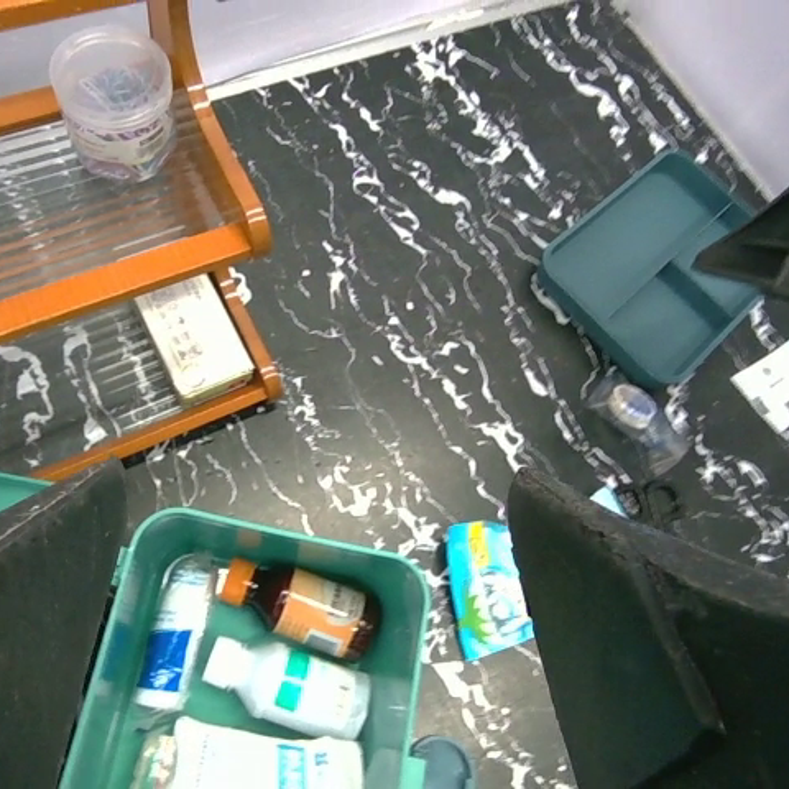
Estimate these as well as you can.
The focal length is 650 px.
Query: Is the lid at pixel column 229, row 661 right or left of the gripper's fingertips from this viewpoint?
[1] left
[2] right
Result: 1
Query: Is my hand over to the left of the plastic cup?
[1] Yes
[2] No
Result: 2
